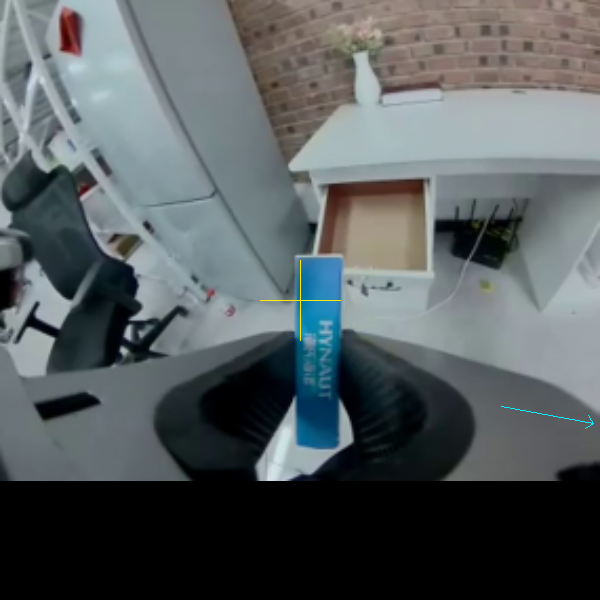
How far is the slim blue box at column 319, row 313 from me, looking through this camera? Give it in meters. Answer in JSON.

{"estimate_m": 0.103}

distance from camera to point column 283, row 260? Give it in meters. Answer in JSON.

{"estimate_m": 1.278}

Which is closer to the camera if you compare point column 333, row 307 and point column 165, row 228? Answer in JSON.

{"estimate": "point column 333, row 307"}

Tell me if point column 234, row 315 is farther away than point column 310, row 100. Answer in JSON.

{"estimate": true}

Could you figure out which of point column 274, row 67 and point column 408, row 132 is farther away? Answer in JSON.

{"estimate": "point column 274, row 67"}

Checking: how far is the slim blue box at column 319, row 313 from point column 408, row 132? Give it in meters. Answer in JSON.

{"estimate_m": 0.664}

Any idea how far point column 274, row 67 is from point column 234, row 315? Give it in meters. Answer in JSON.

{"estimate_m": 1.367}

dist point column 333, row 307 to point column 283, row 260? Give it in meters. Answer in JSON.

{"estimate_m": 1.182}

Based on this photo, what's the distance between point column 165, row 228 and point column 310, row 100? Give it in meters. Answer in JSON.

{"estimate_m": 0.978}

